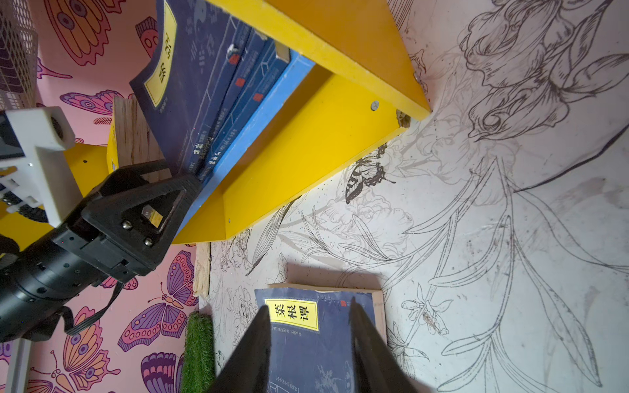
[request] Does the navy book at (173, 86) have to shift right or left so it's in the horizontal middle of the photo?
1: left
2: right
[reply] 2
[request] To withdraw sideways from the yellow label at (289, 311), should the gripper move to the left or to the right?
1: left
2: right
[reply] 2
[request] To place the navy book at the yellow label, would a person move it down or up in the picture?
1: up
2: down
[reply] 2
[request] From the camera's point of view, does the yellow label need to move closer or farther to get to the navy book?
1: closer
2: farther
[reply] 1
